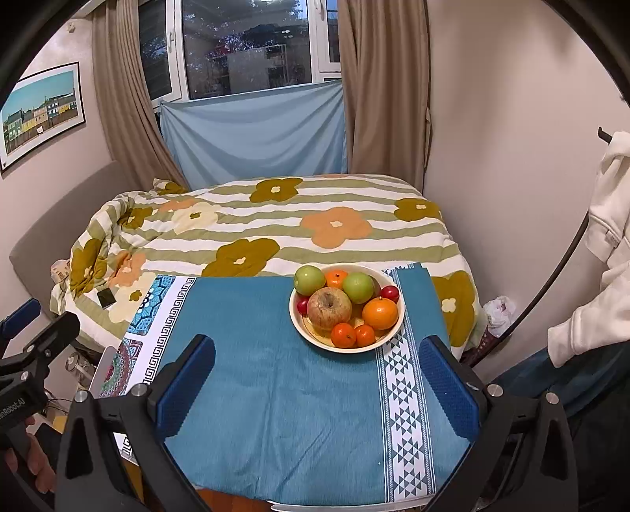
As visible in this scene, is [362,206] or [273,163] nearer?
[362,206]

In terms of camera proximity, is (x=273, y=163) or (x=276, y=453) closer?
(x=276, y=453)

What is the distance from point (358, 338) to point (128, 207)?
4.990 feet

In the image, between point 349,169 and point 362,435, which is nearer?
point 362,435

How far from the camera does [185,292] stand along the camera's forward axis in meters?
0.497

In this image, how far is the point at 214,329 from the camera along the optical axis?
42.4 centimetres

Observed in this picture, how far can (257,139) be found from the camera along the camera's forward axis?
4.726 feet

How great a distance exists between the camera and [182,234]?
1023mm

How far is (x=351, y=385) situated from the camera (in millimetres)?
335

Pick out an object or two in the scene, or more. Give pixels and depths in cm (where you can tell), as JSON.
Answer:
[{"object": "flowered quilt", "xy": [276, 221], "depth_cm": 102.7}, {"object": "large reddish apple", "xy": [329, 308], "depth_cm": 36.9}, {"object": "phone", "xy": [106, 297]}, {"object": "white garment", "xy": [606, 236]}, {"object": "teal cloth", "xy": [276, 394], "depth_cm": 33.0}]

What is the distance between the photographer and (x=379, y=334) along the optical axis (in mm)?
384

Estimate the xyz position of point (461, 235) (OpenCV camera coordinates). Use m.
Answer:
(0.732, -0.170, 1.043)

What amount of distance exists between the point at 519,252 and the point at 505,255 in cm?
8.9

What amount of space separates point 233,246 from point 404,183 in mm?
1028

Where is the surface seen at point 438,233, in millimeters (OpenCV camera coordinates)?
(478, -140, 849)

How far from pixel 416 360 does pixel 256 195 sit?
3.732 ft

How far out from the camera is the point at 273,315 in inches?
17.50

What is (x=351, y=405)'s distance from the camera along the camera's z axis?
312 millimetres
